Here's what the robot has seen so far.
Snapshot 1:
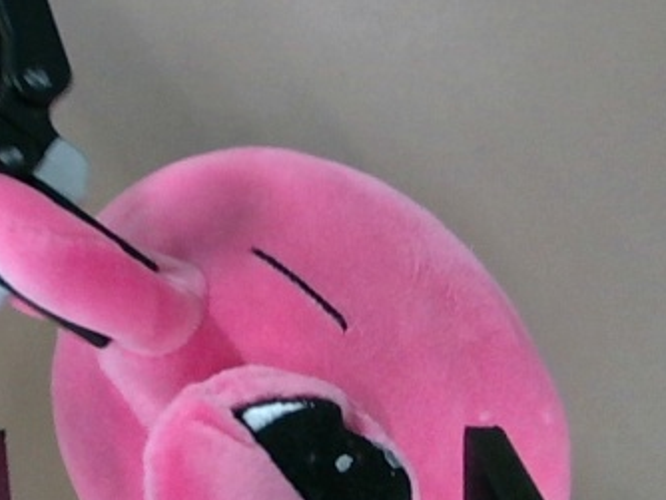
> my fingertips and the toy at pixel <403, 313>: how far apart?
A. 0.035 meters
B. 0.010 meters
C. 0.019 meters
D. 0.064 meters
D.
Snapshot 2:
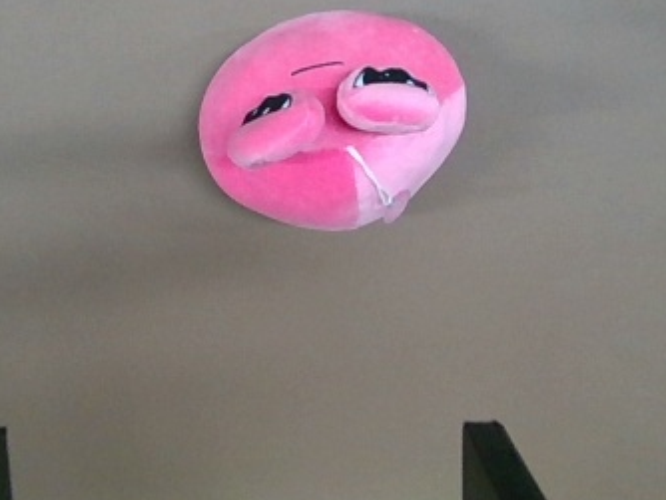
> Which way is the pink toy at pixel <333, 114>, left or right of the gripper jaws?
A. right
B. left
A.
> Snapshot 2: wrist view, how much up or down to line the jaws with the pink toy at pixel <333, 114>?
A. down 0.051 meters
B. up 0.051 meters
B.
